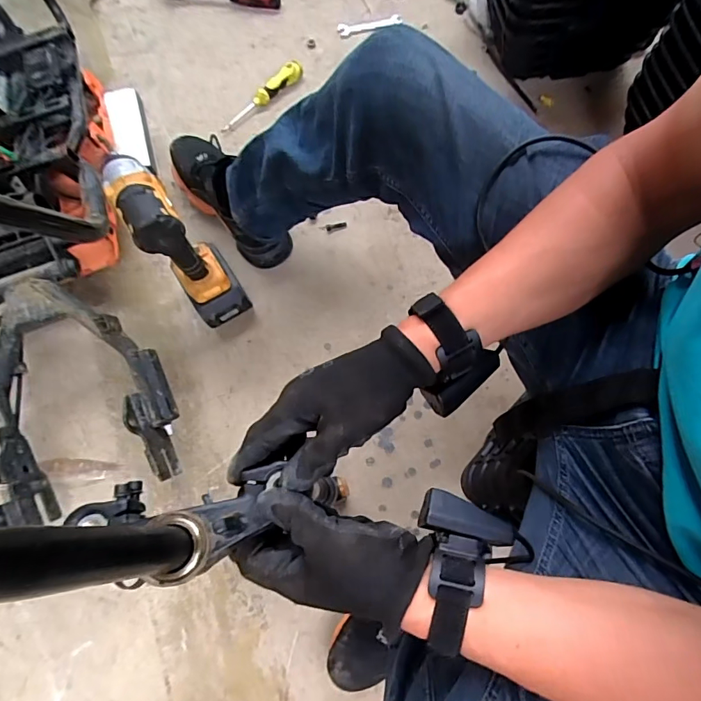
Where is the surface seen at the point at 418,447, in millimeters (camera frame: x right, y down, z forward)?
(114, 156, 688)

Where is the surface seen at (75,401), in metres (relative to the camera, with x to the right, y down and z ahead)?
(-0.432, 0.087, 0.787)

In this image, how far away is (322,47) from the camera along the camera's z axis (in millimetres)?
988

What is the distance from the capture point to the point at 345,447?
1.042 feet

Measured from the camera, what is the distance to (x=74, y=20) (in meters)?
1.084

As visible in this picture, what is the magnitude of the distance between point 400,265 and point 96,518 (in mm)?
592

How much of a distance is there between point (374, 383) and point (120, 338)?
493 millimetres

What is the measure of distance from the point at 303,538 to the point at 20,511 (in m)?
0.531

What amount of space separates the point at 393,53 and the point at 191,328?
1.792ft

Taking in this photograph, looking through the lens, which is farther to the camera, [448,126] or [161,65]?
[161,65]

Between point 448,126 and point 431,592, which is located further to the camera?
point 448,126

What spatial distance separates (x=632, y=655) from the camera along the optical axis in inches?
8.46

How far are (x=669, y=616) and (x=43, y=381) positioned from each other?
2.946 feet

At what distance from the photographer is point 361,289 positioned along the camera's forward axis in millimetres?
791

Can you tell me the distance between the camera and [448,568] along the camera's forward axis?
27.0 centimetres

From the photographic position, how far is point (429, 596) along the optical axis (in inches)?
10.52

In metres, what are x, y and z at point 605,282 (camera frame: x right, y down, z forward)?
(0.203, -0.053, 0.327)

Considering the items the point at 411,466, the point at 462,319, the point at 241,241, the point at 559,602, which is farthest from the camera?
the point at 241,241

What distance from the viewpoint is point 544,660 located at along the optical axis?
0.229 m

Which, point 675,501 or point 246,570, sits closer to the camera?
point 675,501

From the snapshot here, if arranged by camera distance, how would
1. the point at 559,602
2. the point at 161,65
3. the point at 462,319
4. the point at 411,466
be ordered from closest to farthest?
the point at 559,602, the point at 462,319, the point at 411,466, the point at 161,65

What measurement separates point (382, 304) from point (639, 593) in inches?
23.11

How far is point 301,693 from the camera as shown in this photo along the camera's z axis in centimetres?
59.4
